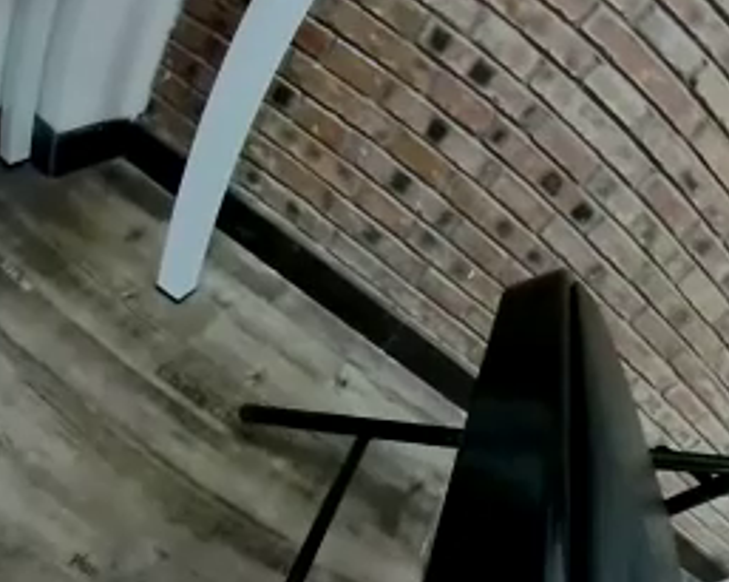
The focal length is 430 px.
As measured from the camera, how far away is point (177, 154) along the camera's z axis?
0.953m

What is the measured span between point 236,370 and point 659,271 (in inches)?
29.00

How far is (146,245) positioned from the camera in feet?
2.774

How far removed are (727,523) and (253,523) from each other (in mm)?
1140

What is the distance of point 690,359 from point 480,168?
0.529 m

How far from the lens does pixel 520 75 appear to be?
0.634m

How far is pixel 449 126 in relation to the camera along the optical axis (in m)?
0.712

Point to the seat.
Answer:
[529, 529]

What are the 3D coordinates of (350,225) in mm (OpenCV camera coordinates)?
(-28, -123, 859)

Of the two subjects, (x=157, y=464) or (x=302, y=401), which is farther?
(x=302, y=401)

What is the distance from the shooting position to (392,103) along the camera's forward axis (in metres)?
0.737

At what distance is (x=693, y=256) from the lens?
0.598 meters

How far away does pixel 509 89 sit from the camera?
0.649m

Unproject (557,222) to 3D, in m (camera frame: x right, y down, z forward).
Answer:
(0.313, -0.128, 0.689)

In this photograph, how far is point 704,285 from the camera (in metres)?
0.601

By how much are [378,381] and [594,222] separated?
50.3 cm

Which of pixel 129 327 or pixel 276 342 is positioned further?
pixel 276 342
